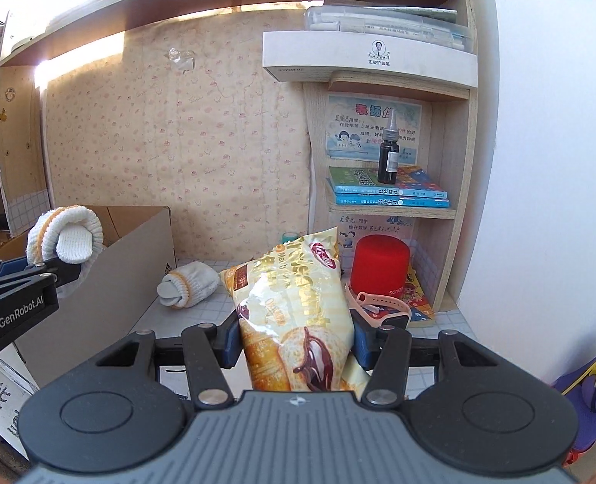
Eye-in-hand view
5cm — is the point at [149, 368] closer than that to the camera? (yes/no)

No

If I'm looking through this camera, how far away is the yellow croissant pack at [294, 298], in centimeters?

11.8cm

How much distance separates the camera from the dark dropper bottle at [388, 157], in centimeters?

32.3cm

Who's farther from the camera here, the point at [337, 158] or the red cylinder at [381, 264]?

The point at [337, 158]

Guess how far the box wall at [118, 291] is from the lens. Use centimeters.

29.2cm

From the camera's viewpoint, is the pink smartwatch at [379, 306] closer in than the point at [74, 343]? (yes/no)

No

